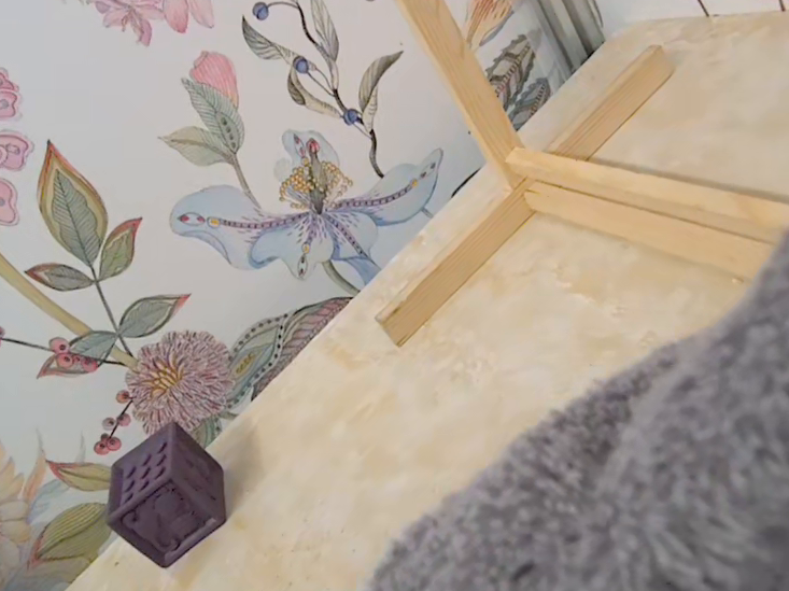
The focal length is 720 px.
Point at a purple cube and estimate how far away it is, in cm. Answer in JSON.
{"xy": [166, 506], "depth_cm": 46.2}
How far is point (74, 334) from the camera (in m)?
0.561
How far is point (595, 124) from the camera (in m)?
0.496
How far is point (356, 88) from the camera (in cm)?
59.4
